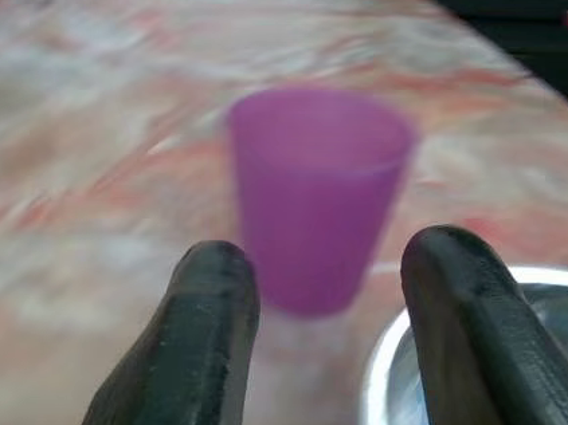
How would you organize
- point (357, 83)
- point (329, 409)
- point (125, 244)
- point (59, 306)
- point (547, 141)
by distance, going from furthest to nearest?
point (357, 83), point (547, 141), point (125, 244), point (59, 306), point (329, 409)

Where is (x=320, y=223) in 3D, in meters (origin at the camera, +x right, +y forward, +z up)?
(0.013, 0.198, -0.004)

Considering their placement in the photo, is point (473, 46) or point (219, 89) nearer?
point (219, 89)

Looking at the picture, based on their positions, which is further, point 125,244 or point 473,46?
point 473,46

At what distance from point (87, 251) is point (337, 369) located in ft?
0.446

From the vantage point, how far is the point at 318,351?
221 mm

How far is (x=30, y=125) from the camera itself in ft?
1.241

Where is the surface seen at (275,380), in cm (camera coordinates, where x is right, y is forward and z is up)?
(-0.3, 20.8, -6.5)

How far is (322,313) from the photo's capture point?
23.4 cm

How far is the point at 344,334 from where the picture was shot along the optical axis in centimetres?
23.1

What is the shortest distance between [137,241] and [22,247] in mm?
55

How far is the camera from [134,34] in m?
0.560

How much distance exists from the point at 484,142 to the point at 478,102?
0.082 m

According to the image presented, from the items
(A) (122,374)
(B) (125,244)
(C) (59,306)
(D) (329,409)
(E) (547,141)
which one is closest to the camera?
(A) (122,374)

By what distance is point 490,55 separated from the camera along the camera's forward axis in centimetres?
58.3

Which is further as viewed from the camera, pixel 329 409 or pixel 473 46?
pixel 473 46

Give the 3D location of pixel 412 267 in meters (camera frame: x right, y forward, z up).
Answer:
(0.024, 0.099, -0.010)

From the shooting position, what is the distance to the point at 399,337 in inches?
6.54

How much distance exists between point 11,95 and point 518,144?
0.382 metres

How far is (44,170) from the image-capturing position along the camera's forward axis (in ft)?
1.078

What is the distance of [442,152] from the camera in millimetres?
382

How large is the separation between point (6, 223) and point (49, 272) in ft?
0.170

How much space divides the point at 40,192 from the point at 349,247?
193mm
